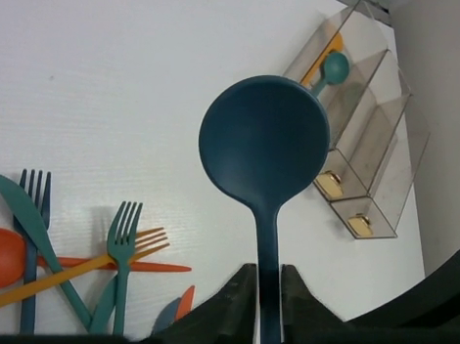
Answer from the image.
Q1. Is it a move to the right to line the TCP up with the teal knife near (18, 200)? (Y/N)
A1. N

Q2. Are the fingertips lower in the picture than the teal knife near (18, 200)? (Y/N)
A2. Y.

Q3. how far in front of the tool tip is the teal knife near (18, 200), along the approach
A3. About 10cm along the axis.

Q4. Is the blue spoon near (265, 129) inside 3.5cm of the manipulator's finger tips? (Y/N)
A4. N

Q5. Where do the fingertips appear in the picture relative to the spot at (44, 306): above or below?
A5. The fingertips appear above the spot at (44, 306) in the picture.

